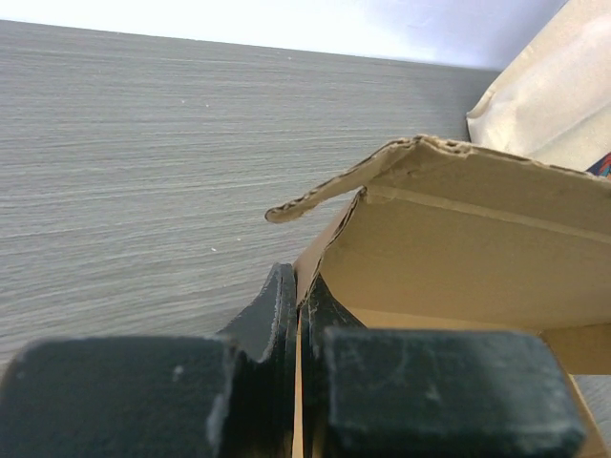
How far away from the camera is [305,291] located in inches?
4.45

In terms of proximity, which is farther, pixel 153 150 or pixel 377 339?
pixel 153 150

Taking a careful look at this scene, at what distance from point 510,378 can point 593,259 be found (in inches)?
6.12

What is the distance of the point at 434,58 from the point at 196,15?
363 millimetres

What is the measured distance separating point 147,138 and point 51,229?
0.333ft

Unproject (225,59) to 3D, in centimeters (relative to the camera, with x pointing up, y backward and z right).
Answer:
(17.8, -38.8, -8.4)

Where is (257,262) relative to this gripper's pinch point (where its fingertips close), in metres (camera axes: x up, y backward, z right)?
(-0.003, -0.102, -0.029)

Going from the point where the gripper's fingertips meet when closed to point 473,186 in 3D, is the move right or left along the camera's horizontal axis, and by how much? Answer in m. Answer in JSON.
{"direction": "right", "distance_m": 0.050}

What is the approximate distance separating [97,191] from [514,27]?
652 mm

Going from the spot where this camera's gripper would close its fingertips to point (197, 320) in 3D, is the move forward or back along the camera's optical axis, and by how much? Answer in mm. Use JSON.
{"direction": "forward", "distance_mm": 66}

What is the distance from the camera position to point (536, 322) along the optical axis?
0.787ft

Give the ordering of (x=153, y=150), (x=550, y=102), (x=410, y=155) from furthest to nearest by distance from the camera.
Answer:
1. (x=550, y=102)
2. (x=153, y=150)
3. (x=410, y=155)

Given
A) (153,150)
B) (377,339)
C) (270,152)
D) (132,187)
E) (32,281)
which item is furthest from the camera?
(270,152)

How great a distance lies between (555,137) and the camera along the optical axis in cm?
33.1

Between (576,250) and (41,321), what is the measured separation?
24.9cm

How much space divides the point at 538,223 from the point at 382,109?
12.73 inches

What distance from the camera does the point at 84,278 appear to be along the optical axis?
0.690 feet

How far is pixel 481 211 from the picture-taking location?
0.122 m

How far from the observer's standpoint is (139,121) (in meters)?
0.298

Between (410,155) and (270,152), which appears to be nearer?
(410,155)

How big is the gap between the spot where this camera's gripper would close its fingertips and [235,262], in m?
0.106

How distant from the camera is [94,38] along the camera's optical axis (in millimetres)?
346

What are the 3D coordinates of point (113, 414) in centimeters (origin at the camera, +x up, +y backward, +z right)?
(-1.5, -3.0, -1.5)

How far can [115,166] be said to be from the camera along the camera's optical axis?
0.264 meters

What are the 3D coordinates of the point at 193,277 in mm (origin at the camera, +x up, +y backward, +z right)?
(-29, -231, -70)

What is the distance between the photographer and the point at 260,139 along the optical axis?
0.328 meters

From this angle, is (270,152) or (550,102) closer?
(270,152)
